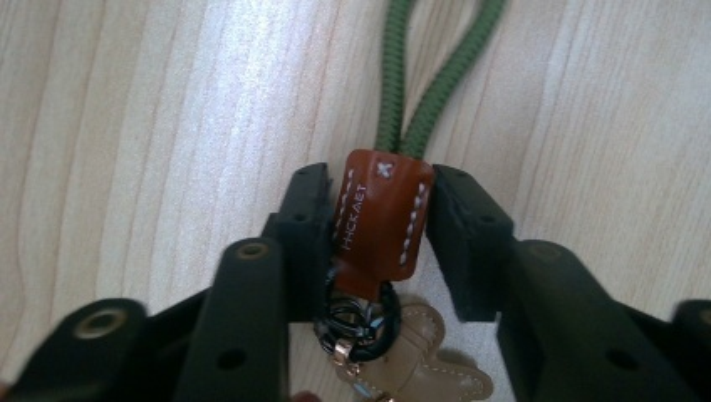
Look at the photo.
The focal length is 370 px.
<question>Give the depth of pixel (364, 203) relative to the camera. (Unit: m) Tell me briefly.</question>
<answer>0.097 m.</answer>
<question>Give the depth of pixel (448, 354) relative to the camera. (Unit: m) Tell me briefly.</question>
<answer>0.117 m.</answer>
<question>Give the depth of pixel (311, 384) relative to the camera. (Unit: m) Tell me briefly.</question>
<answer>0.115 m.</answer>
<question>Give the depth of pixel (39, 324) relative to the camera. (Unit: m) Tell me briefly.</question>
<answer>0.107 m.</answer>
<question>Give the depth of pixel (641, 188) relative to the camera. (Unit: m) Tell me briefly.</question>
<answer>0.118 m.</answer>
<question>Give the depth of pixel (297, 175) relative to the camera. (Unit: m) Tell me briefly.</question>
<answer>0.099 m.</answer>
